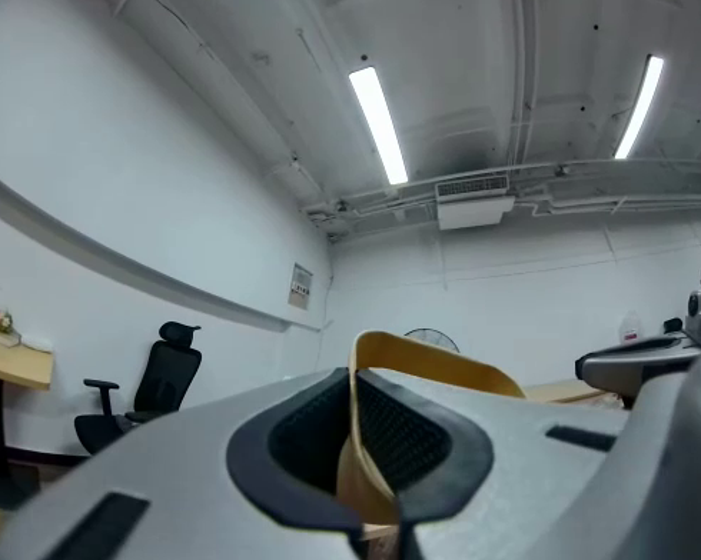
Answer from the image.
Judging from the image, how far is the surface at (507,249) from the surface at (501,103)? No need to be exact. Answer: around 1.92 m
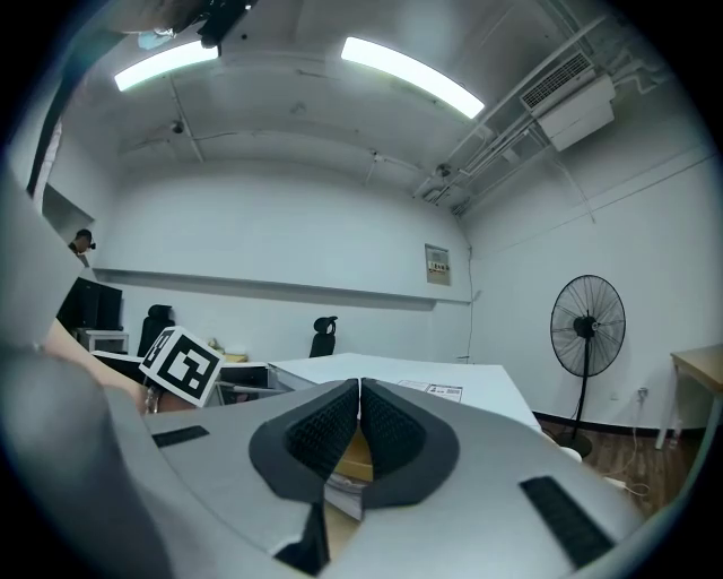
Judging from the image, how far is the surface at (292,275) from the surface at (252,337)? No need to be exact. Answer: around 0.77 m
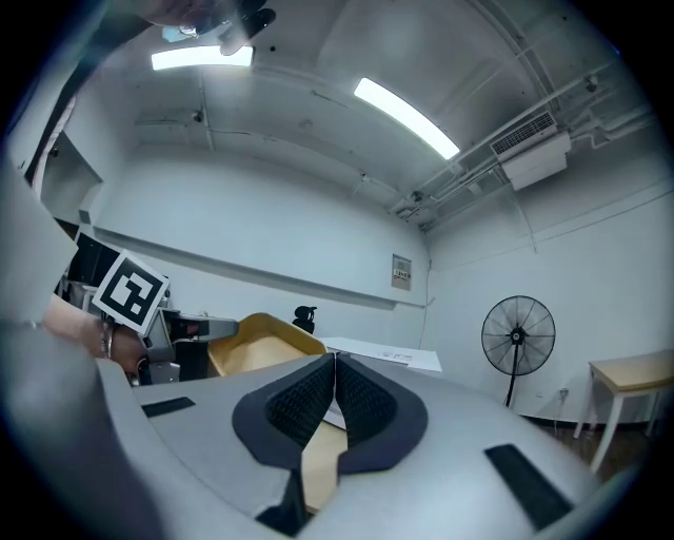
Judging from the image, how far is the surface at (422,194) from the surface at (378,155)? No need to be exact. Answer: around 0.87 m
